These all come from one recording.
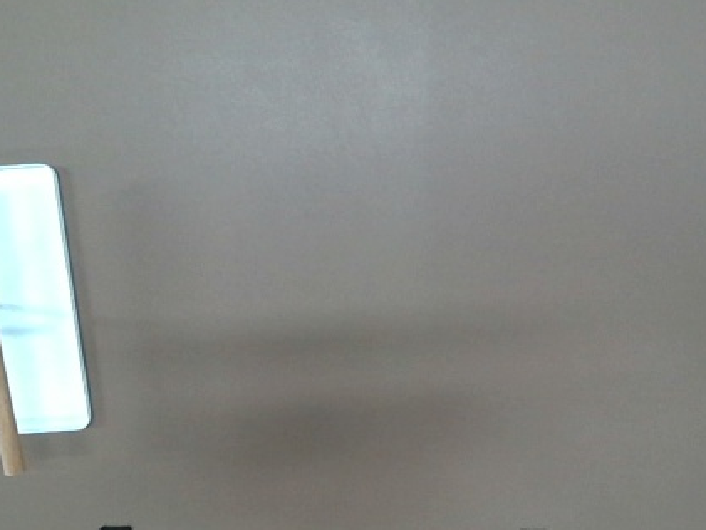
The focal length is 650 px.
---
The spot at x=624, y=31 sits 559 mm from the camera.
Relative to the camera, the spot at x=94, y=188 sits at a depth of 567 mm.
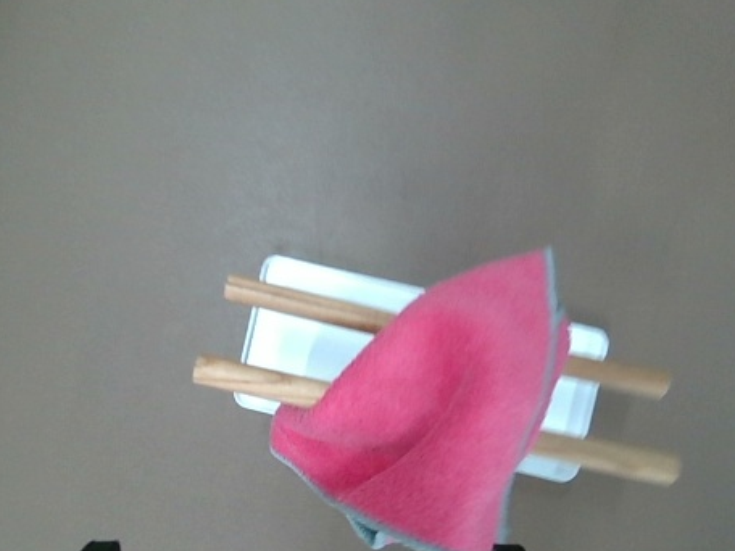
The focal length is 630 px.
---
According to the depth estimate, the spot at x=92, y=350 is 418 mm from the camera.
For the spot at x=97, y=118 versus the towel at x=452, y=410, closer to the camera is the towel at x=452, y=410.
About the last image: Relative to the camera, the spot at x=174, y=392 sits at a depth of 417 mm.
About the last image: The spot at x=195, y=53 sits 434 mm from the camera.
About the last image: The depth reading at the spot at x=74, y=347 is 418 mm.
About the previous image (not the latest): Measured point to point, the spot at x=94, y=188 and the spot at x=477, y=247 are 337 mm apart.
